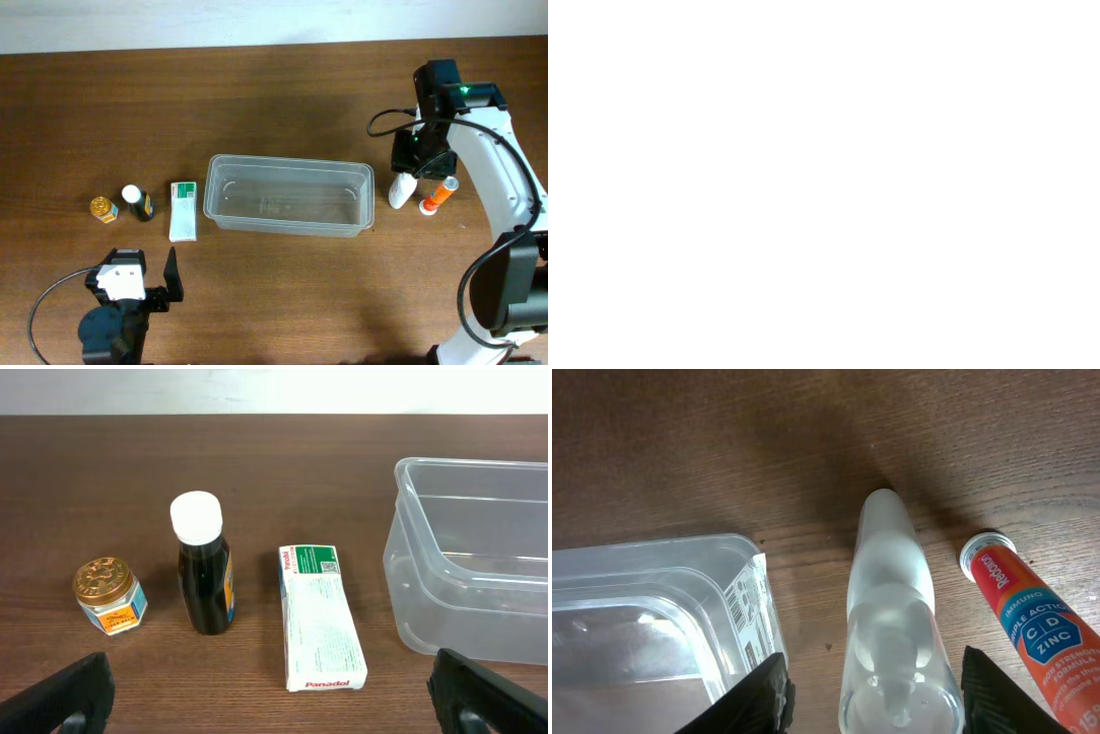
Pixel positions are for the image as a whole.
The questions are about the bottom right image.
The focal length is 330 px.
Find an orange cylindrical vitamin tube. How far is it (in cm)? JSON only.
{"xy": [1038, 634], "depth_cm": 12.3}
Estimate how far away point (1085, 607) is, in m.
0.221
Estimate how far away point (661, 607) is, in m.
0.118
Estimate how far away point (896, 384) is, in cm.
17.6
